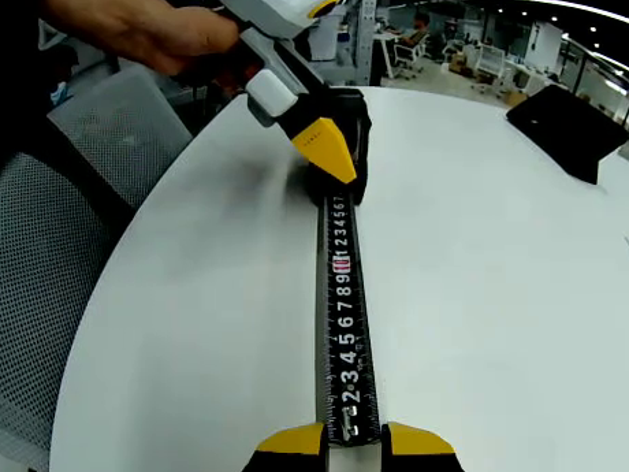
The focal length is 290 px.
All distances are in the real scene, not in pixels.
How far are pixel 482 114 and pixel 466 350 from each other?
49.6 cm

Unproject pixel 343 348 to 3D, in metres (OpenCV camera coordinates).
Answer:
(0.014, 0.055, 0.134)

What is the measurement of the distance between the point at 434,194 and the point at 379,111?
0.227 metres

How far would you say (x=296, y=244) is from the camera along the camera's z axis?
0.686 ft

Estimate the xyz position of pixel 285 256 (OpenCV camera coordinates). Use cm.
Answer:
(-2.0, 1.4, 20.0)

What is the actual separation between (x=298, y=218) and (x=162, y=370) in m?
0.150

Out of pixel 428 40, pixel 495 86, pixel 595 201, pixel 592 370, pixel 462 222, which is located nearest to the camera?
pixel 592 370

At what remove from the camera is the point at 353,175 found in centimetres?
21.0

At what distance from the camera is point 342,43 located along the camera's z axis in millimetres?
1298

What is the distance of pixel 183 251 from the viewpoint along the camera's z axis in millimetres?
213

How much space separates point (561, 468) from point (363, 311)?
0.520 ft

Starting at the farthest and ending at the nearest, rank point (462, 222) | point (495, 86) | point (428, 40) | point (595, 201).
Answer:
point (428, 40)
point (495, 86)
point (595, 201)
point (462, 222)

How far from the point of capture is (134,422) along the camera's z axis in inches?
4.61

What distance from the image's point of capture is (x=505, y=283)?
0.567ft

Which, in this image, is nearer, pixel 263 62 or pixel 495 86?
pixel 263 62

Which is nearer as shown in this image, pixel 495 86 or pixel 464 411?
pixel 464 411

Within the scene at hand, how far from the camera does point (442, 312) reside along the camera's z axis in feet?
0.528

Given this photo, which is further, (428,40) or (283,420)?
(428,40)

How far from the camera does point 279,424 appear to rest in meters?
0.120

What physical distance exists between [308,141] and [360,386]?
6.30 inches

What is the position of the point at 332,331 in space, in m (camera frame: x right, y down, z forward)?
(0.009, 0.049, 0.143)

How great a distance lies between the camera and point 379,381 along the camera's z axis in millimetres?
133

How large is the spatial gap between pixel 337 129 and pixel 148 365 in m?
0.203
